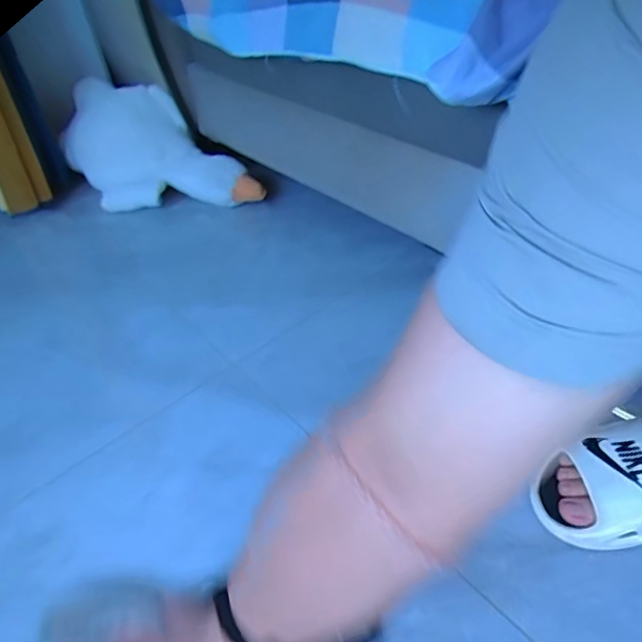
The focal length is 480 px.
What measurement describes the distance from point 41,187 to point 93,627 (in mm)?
898

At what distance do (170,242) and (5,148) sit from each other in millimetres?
345

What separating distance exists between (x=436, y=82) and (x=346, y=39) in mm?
194

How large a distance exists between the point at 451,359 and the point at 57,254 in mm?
1018

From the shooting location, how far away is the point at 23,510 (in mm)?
574

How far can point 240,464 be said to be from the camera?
61.1cm

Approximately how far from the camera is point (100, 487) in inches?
23.27

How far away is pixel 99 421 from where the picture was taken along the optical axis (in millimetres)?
645

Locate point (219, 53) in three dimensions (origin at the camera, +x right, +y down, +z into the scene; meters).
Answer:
(-0.179, -0.472, 0.853)

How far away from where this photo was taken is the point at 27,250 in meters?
1.024

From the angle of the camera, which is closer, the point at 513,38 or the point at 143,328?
the point at 513,38

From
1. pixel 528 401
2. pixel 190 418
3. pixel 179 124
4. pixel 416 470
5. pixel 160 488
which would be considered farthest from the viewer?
pixel 179 124

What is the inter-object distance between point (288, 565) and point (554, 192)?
0.255 meters

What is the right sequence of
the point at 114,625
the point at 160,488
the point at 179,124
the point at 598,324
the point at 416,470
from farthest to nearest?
1. the point at 179,124
2. the point at 160,488
3. the point at 114,625
4. the point at 416,470
5. the point at 598,324

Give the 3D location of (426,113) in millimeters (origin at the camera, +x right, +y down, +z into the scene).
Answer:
(135, -267, 624)

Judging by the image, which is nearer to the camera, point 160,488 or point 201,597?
point 201,597

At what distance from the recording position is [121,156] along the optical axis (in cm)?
106.2

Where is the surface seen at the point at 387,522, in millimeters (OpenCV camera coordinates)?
(34, 103, 248)

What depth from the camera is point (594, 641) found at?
460 mm

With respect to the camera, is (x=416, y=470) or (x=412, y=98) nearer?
(x=416, y=470)

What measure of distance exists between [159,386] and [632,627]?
60.4 centimetres

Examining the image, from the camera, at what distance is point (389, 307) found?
829 millimetres

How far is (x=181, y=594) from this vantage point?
47.2 centimetres
